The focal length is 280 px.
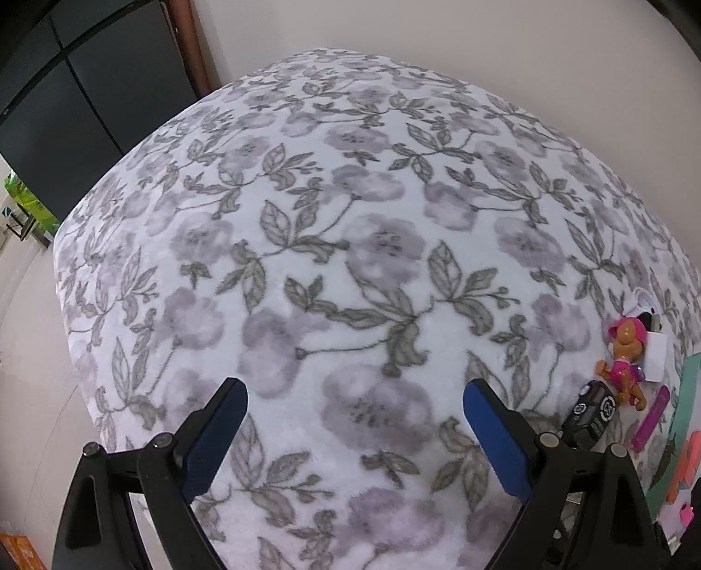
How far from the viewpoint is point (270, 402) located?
173 mm

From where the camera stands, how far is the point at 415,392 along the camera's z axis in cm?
17.2

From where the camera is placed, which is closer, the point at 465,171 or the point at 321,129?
the point at 465,171

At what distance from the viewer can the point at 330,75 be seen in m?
0.394

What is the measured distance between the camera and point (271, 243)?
0.758ft

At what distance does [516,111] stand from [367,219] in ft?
1.142

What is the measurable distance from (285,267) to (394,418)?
138 mm

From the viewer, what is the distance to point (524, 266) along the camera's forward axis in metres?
0.210

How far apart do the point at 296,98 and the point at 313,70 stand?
0.424 ft

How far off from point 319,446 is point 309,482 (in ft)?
0.086

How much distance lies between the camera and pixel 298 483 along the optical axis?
14.8 cm

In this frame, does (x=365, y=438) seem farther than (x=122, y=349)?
No

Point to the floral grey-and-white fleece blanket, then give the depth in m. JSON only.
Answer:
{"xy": [355, 263], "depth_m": 0.217}

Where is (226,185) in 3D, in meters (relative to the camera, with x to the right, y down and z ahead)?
(-0.133, -0.108, 0.272)

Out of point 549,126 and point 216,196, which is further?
point 549,126

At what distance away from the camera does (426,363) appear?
0.180 meters

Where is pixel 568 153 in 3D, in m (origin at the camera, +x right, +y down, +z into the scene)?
(0.310, -0.196, 0.285)

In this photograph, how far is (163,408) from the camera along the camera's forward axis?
17.1 cm
